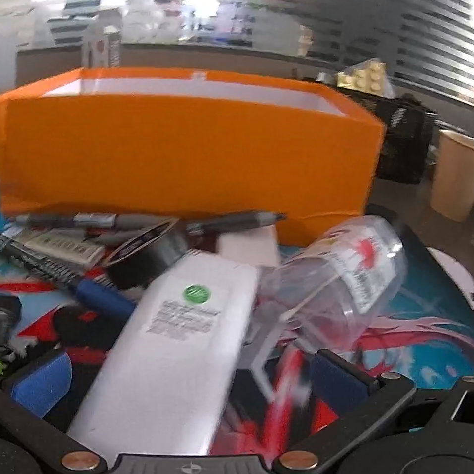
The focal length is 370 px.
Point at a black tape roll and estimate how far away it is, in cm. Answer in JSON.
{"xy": [151, 254], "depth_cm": 19.0}
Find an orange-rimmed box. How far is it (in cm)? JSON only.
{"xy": [120, 139], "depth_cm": 23.6}
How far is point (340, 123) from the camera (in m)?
0.214
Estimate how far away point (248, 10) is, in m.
0.439
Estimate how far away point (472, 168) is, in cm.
30.8
